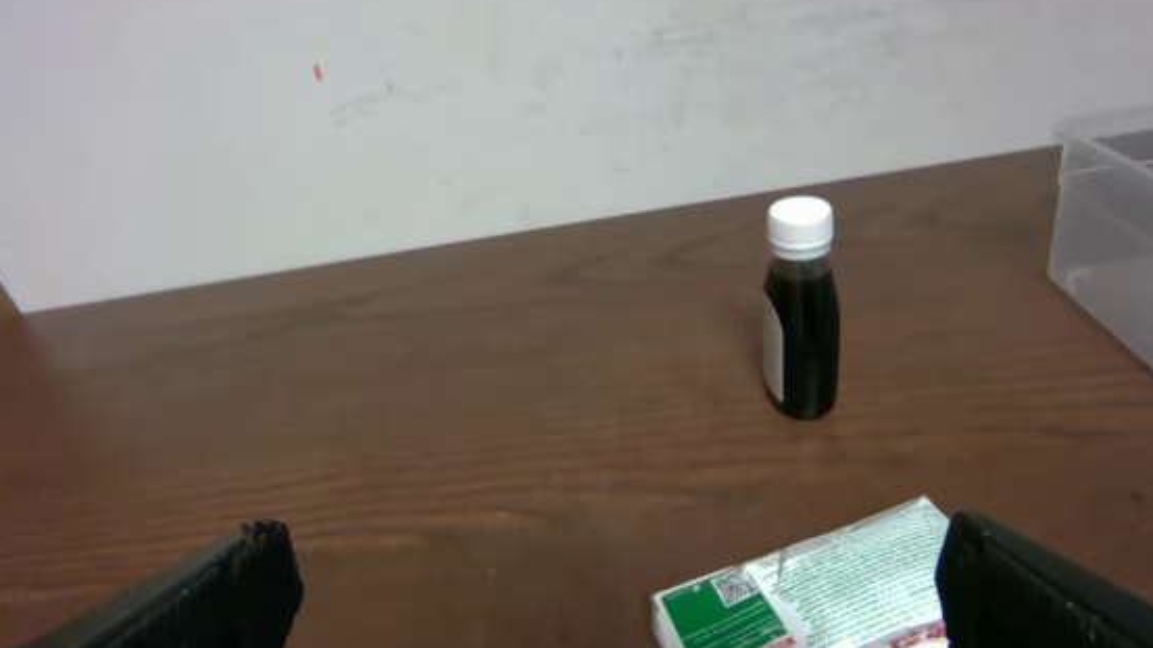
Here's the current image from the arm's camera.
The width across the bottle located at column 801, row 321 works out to 0.034 metres.
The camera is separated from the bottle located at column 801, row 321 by 0.330 metres.
